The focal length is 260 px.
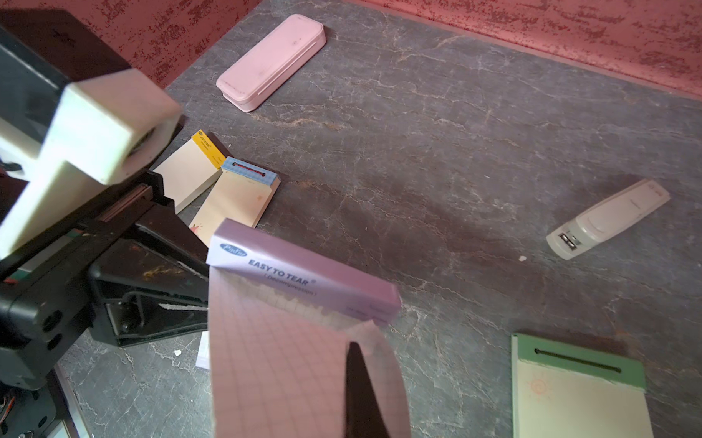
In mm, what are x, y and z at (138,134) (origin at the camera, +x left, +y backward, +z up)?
(72, -85, 27)

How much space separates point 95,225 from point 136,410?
27.4 cm

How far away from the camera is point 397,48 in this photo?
1.438ft

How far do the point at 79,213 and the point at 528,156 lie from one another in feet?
1.366

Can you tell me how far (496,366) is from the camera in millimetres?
252

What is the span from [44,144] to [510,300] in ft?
1.114

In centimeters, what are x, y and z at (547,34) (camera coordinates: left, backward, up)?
(-29.0, -38.9, 25.5)

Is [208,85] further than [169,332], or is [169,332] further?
[208,85]

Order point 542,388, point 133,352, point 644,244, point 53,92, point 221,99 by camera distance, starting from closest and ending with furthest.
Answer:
1. point 53,92
2. point 542,388
3. point 644,244
4. point 133,352
5. point 221,99

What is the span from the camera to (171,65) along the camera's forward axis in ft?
1.789

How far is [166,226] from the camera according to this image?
141mm

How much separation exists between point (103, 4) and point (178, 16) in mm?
124

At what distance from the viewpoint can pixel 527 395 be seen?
0.230 metres

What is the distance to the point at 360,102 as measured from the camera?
0.404 metres

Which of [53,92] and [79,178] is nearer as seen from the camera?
[53,92]

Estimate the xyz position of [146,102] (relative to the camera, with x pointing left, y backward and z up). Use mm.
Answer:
(75, -91, 40)

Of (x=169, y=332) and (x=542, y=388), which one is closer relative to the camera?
(x=169, y=332)

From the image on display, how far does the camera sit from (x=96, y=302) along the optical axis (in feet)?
0.395

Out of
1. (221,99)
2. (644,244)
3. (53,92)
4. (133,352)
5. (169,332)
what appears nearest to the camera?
(53,92)

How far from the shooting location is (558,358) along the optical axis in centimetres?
23.4

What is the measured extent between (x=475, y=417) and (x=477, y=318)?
0.261ft

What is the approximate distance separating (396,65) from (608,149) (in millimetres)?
301

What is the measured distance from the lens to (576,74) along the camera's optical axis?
365 millimetres
